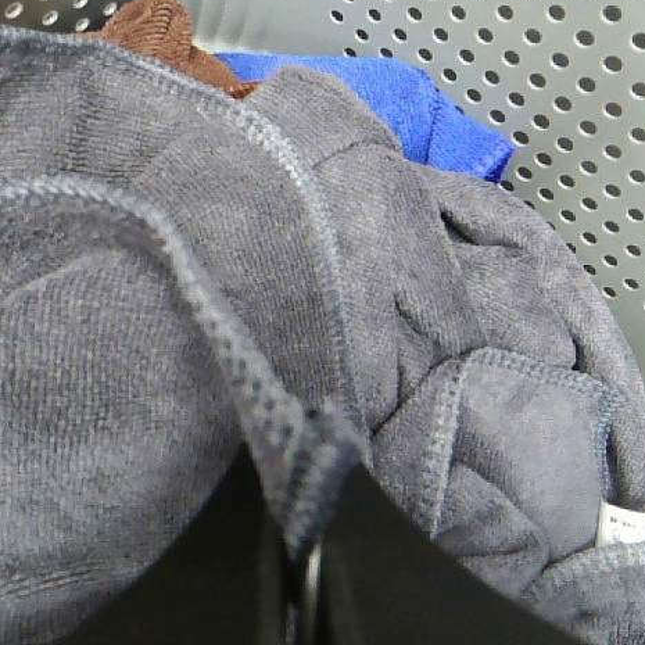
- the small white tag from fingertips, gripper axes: right: 9.5 centimetres, then down: 5.9 centimetres, then forward: 5.2 centimetres
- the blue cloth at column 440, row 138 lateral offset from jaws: right: 5.2 centimetres
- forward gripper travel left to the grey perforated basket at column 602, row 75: 9.5 centimetres
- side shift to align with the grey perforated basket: right: 8.9 centimetres
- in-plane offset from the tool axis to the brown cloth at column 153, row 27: left: 3.3 centimetres, then up: 7.1 centimetres
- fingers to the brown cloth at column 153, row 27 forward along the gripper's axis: 9.3 centimetres
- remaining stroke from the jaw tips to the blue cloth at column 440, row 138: 12.0 centimetres
